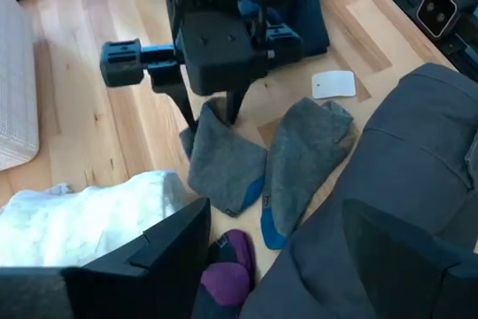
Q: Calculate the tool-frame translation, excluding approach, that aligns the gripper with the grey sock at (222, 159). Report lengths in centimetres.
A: It's 4.2 centimetres left and 4.5 centimetres down.
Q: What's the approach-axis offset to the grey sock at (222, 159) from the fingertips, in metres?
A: It's 0.188 metres.
